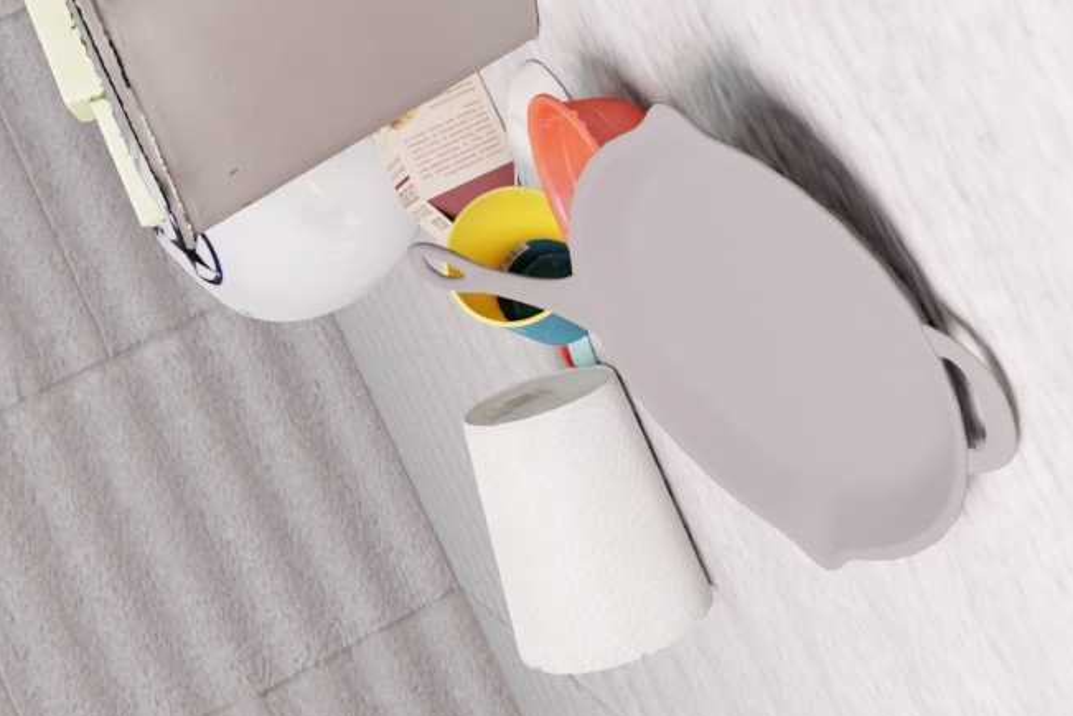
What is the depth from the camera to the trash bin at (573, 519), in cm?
98.9
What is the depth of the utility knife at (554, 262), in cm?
99.8
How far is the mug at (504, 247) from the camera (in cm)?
87.2
